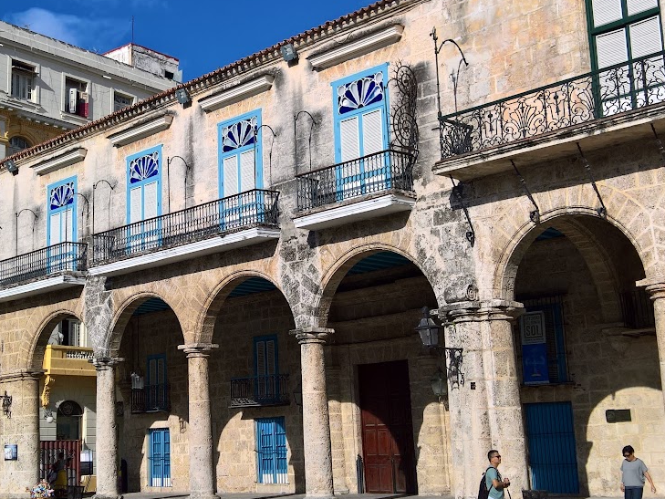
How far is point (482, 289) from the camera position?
1684cm

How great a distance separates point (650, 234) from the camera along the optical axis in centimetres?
1507

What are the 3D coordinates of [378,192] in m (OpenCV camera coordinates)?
(0.80, -1.03, 17.71)

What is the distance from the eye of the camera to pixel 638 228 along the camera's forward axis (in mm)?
15212

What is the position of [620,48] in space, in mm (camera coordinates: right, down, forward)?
(4568, -3221, 16113)

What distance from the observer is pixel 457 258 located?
17184mm

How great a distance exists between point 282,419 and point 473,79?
11.0 m

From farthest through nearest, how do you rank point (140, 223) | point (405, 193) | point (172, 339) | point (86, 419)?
point (86, 419), point (172, 339), point (140, 223), point (405, 193)

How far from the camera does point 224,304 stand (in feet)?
86.0

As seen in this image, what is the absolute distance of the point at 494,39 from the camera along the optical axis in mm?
17404

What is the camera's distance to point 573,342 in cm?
1986

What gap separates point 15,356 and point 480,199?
1433 cm

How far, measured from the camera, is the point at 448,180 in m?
17.5

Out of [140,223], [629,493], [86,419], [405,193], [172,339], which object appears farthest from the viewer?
[86,419]

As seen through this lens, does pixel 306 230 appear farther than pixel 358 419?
No

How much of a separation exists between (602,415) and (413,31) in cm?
820

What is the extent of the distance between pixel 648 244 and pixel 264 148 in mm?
8500

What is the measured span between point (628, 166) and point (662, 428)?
5.65m

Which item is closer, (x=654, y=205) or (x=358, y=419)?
(x=654, y=205)

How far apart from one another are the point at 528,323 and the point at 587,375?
5.19ft

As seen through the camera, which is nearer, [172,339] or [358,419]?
[358,419]

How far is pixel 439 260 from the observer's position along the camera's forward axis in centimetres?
1743

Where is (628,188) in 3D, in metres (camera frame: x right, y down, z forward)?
(4.46, -0.94, 15.37)
